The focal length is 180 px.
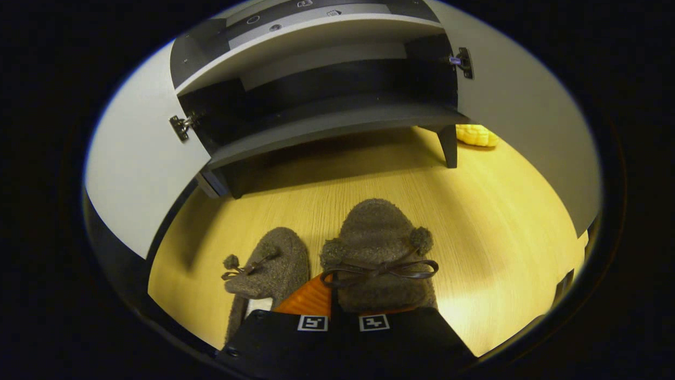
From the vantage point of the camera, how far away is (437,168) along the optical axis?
0.29m

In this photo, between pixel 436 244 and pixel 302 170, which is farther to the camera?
pixel 302 170

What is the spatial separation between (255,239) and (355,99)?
389mm

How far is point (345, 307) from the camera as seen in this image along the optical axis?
3.19 inches

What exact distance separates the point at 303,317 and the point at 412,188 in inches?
10.31

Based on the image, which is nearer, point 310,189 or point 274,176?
point 310,189

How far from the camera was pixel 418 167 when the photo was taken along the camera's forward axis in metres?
0.30

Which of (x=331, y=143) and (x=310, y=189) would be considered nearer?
(x=310, y=189)

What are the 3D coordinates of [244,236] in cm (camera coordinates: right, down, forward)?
(-16.9, 9.4, 27.3)

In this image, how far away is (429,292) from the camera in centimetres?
8.4

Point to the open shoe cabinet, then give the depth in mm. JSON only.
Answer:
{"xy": [330, 122], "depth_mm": 256}

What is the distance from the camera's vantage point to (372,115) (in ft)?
0.81

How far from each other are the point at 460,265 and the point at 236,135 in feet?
1.73

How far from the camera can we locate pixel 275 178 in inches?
15.22

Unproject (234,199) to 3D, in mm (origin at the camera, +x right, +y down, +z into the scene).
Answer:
(-250, 25, 369)

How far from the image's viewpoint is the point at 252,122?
0.43 metres

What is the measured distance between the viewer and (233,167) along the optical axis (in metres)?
0.36

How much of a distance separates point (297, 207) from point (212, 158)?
214mm
